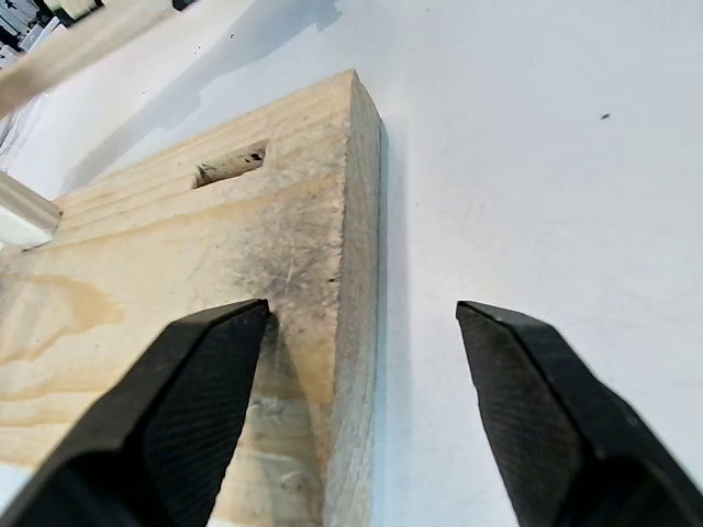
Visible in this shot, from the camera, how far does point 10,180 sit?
16.8cm

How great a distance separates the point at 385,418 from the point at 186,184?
12.3 cm

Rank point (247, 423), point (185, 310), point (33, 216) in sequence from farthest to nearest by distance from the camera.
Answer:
point (33, 216), point (185, 310), point (247, 423)

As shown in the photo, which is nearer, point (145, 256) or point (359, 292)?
point (359, 292)

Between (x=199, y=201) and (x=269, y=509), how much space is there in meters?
0.111

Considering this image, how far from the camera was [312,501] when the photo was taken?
7.7cm

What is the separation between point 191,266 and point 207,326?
60 mm

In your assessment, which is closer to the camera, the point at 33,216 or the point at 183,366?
the point at 183,366

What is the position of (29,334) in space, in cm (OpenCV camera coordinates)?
(-15.2, 2.2, 15.2)

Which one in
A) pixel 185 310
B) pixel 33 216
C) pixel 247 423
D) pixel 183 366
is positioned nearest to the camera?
pixel 183 366

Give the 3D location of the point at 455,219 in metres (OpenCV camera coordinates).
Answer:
(0.032, -0.022, 0.110)

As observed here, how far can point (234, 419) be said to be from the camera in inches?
3.15

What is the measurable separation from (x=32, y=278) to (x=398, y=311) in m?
0.192

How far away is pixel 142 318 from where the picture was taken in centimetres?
12.3

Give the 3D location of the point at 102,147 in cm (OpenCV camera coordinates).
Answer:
(-19.2, -10.4, 25.0)

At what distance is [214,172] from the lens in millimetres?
143

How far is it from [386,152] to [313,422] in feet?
0.346

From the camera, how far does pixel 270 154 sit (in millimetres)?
126

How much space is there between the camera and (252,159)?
0.448 ft

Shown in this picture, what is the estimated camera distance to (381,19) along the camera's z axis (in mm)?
163

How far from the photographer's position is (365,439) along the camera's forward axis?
96 millimetres

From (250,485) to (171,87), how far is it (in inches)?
10.31

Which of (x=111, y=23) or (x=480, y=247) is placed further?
(x=111, y=23)
